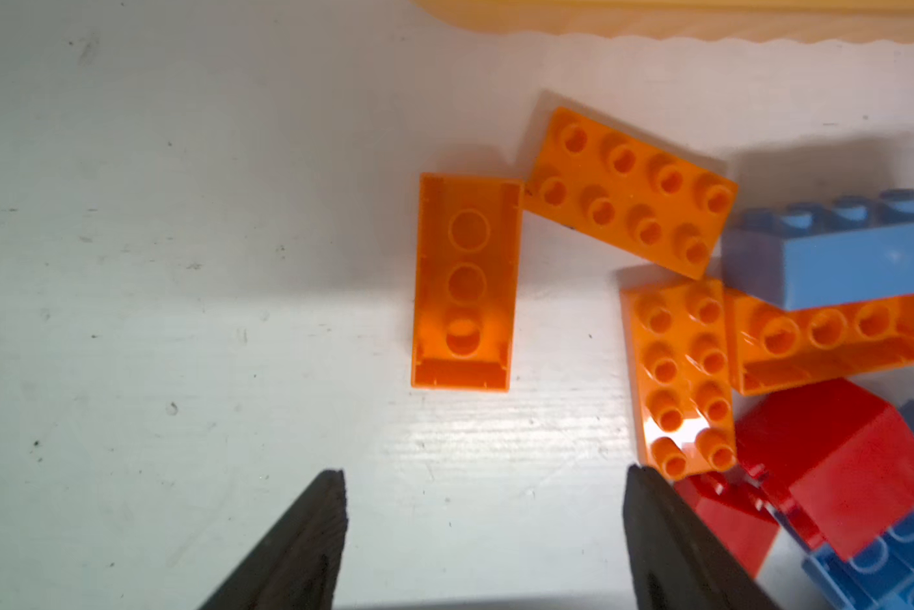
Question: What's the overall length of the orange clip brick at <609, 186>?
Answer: 2.5in

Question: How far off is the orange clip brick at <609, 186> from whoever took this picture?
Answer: 5.4in

